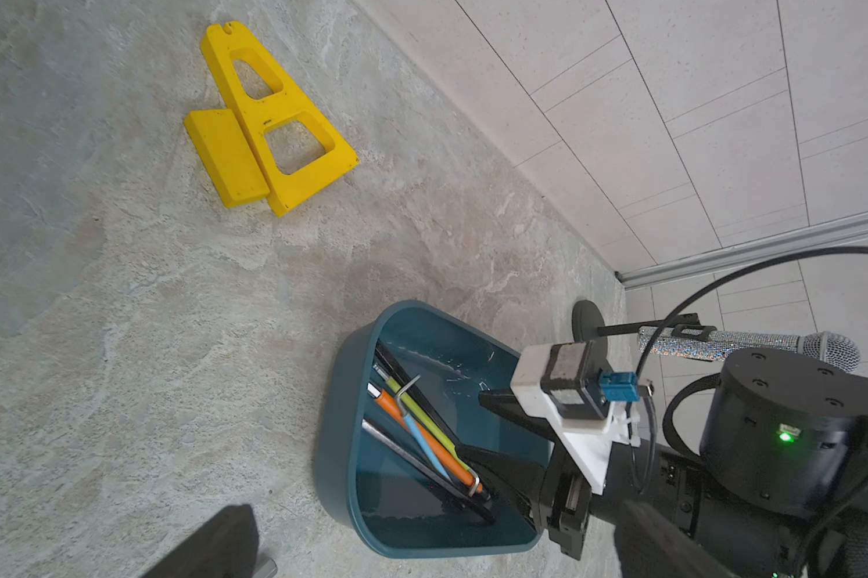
Could you tell me the width of the small yellow slab? Around 3.1 centimetres.
Could you estimate how far the small yellow slab is from the camera? Around 26.3 centimetres.
